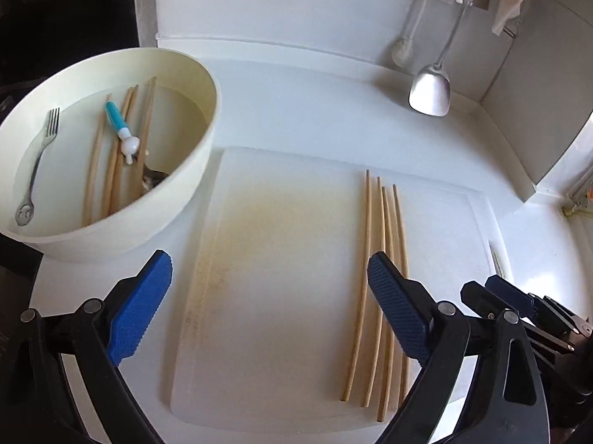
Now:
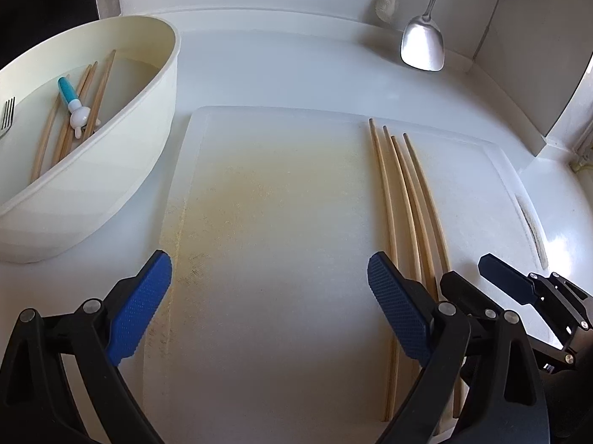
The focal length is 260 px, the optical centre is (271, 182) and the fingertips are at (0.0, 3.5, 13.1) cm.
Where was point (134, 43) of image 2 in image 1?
[173, 75]
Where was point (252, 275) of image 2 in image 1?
[262, 287]
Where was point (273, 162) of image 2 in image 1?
[284, 202]
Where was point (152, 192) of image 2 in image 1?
[190, 216]
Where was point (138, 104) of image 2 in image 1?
[193, 160]
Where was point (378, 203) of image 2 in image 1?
[360, 243]
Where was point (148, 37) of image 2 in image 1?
[188, 74]
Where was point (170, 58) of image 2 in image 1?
[215, 117]
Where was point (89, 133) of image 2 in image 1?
[142, 164]
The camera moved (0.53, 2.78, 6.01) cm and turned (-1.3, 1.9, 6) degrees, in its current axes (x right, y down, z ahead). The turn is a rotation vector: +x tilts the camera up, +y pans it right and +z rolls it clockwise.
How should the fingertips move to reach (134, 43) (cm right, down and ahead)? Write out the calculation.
Same point in image 1: (173, 75)
Lens distortion: too large to triangulate
Depth ≈ 23.5 cm
Right of the camera ≈ -15.6 cm
Down from the camera ≈ -15.8 cm
From the fingertips = (right, down, depth) − fingertips = (-15.6, -15.8, 23.5) − (0.0, 3.5, 13.1) = (-15.6, -19.3, 10.4) cm
Between the fingers? no
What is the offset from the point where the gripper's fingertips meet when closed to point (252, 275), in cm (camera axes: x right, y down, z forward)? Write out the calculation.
Same point in image 1: (262, 287)
Lens distortion: too large to triangulate
Depth ≈ 13.8 cm
Right of the camera ≈ -1.0 cm
Down from the camera ≈ 5.2 cm
From the fingertips = (right, down, depth) − fingertips = (-1.0, 5.2, 13.8) − (0.0, 3.5, 13.1) = (-1.0, 1.7, 0.7) cm
Between the fingers? no
